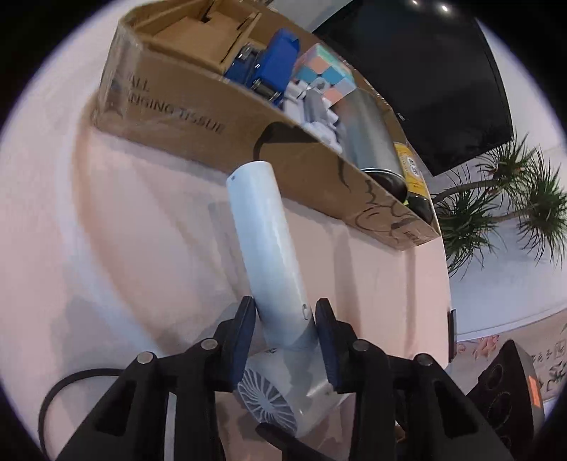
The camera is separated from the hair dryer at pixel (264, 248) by eleven centimetres.
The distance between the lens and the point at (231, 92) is nine centimetres.
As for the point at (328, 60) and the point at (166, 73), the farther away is the point at (328, 60).
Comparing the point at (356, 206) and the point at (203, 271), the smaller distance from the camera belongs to the point at (203, 271).
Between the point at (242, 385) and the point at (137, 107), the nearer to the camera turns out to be the point at (137, 107).
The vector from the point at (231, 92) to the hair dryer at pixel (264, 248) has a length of eight centimetres.
